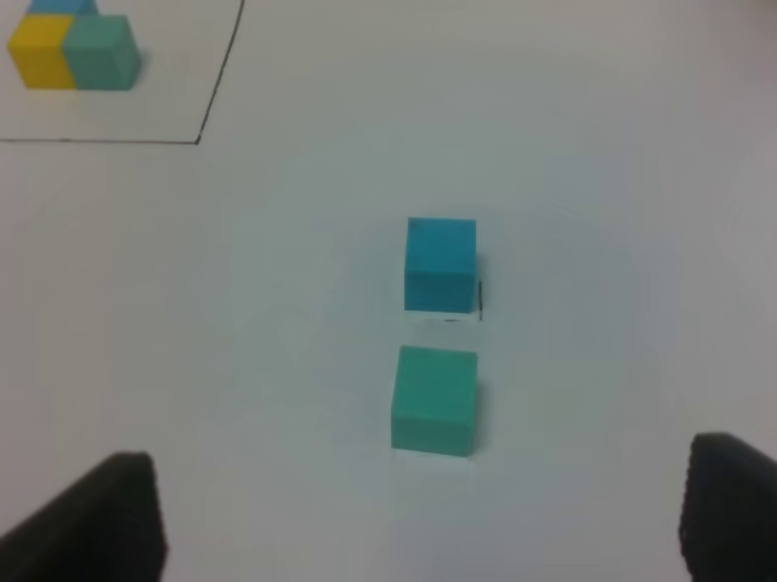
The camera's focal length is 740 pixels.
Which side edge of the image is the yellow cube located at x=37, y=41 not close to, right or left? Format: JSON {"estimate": "right"}
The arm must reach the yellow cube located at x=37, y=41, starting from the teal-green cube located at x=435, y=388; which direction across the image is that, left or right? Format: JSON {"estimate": "left"}
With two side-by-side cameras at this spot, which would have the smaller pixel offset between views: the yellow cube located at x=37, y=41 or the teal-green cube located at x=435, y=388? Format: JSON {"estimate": "the yellow cube"}
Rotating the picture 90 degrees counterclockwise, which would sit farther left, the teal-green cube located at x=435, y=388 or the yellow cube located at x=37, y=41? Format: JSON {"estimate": "the yellow cube"}
